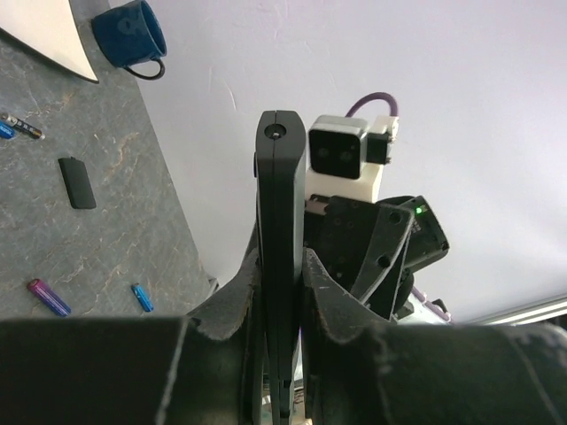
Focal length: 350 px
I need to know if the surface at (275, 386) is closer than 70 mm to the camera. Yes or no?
no
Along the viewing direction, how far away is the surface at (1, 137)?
302 mm
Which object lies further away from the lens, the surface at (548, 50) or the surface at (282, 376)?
the surface at (548, 50)
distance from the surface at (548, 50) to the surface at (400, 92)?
314 mm
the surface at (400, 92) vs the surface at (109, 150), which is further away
the surface at (400, 92)
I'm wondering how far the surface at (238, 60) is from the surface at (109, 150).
347 mm
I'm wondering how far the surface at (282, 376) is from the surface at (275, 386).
9 mm
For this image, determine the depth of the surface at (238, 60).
706 mm
